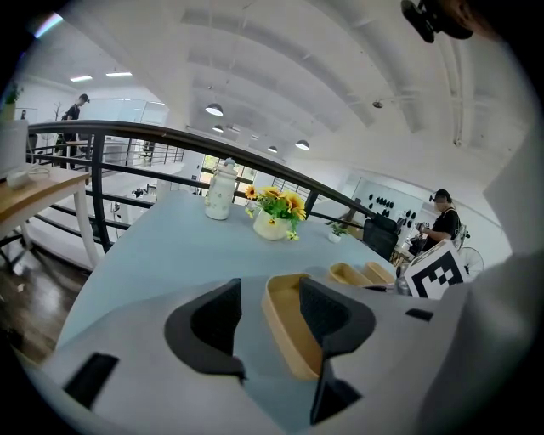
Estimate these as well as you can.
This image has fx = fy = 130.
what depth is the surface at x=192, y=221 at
Roughly 0.34 metres.
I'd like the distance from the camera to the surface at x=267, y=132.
The camera is 5.18 metres from the surface at x=267, y=132.
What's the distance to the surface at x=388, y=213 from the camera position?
Around 3.84 metres.
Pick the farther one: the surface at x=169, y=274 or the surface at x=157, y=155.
The surface at x=157, y=155.
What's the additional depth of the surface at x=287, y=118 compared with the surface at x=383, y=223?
2.68 metres more distance.
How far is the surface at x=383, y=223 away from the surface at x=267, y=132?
Somewhere around 5.68 metres.
